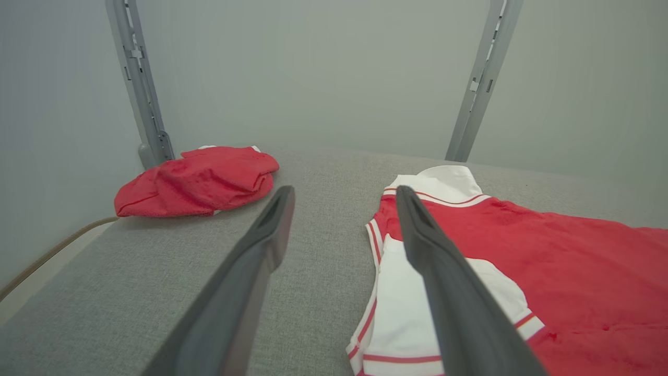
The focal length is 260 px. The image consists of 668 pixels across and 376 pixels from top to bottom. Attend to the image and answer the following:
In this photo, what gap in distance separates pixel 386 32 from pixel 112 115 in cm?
74.9

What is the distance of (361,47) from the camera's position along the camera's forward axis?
27.57 inches

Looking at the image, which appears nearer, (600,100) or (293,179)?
(293,179)

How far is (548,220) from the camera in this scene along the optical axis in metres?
0.328

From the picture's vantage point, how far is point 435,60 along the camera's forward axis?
698 millimetres

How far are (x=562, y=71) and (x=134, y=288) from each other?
100.8cm

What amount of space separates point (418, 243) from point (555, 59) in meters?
0.882

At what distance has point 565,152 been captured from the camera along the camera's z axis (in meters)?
0.778

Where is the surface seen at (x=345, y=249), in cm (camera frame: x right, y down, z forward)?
(1.3, 7.7, 28.3)

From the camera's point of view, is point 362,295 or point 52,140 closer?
point 362,295

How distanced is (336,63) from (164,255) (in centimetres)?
64.8

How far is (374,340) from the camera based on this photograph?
0.192m

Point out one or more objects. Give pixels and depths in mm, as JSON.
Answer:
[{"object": "sleeve", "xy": [406, 293], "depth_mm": 226}]

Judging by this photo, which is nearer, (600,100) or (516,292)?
(516,292)

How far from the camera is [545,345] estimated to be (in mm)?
197

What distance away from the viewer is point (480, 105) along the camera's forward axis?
74.3 cm

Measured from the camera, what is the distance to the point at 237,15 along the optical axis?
2.266 ft

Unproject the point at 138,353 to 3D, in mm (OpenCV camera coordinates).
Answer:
(-155, 137, 192)
